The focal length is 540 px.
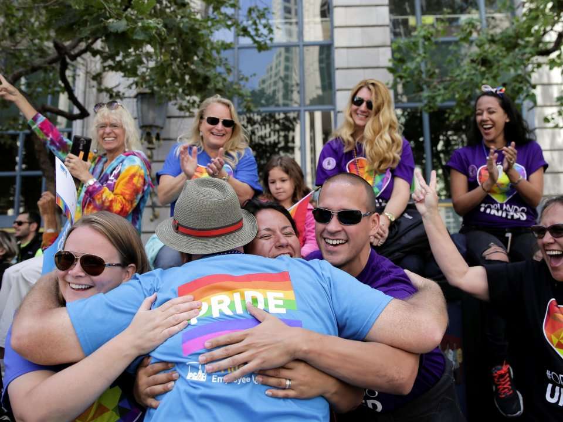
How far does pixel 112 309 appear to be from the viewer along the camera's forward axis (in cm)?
224

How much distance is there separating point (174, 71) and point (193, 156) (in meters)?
3.24

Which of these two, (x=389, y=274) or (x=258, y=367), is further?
(x=389, y=274)

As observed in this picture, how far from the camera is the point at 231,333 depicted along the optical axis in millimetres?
2074

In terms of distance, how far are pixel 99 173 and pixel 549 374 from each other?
139 inches

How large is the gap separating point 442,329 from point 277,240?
1.46 metres

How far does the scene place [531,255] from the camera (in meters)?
4.18

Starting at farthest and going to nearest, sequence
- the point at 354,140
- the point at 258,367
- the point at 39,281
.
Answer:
the point at 354,140, the point at 39,281, the point at 258,367

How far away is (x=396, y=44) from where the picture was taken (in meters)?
8.19

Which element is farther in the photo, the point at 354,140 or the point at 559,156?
the point at 559,156

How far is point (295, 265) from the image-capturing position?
2355 millimetres

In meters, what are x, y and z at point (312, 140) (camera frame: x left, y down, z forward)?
(-0.66, -1.52, 11.50)

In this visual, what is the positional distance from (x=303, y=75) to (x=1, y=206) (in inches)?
296

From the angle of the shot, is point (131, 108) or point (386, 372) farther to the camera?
point (131, 108)

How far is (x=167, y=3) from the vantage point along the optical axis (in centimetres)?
731

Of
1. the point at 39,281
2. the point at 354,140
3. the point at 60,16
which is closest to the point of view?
the point at 39,281

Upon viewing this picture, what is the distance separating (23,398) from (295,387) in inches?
42.4

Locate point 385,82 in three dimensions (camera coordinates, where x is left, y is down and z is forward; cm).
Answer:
(-195, -241, 1005)

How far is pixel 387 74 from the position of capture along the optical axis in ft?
36.4

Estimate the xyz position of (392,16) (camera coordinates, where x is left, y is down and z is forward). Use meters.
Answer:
(-2.46, -4.32, 11.85)

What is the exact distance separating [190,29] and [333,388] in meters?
5.81

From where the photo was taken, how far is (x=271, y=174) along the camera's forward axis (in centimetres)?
498

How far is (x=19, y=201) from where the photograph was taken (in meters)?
12.3
